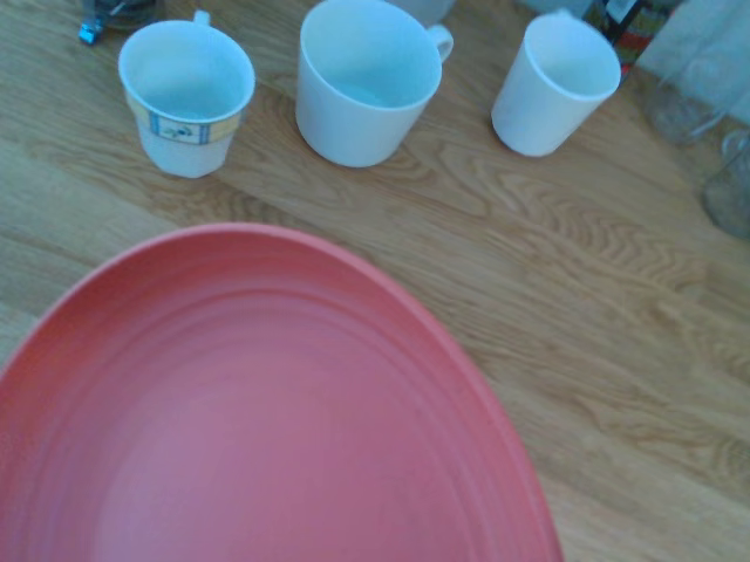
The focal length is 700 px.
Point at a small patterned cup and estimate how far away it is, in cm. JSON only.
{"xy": [188, 94], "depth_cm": 51.2}
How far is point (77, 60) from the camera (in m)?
0.53
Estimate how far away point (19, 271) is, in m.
0.45
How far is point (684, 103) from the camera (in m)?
0.71
